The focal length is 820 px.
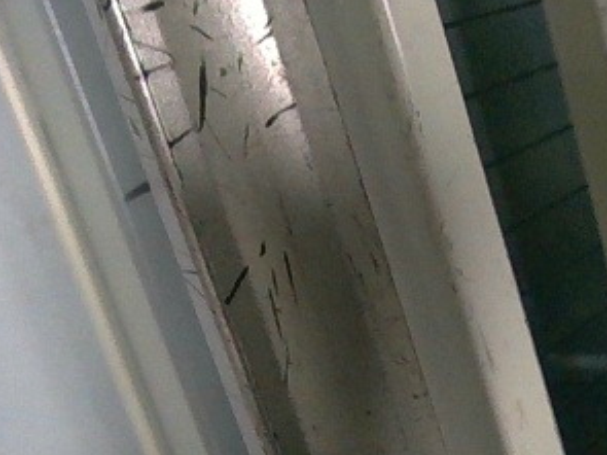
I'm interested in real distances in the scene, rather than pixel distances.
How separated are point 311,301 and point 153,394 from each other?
0.147 metres

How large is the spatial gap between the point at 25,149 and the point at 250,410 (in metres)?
0.190

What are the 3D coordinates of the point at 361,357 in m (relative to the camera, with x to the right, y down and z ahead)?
(0.007, 0.016, 0.101)

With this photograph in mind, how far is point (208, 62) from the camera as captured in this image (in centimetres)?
9.5

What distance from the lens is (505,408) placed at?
9.8cm

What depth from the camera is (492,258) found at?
101 mm

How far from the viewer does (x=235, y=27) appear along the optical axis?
0.096 meters

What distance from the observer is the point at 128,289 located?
0.744 feet

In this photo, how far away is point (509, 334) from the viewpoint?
0.101 meters

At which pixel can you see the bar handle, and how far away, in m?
[250, 206], 0.097 m

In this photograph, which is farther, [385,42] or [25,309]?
[25,309]

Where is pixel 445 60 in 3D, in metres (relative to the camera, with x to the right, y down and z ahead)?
(0.017, -0.019, 0.099)

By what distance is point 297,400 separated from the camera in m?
0.099

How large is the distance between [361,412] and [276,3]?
0.050m

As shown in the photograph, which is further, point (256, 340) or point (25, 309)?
point (25, 309)

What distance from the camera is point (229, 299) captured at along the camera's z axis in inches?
3.79

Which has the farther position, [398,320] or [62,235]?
[62,235]
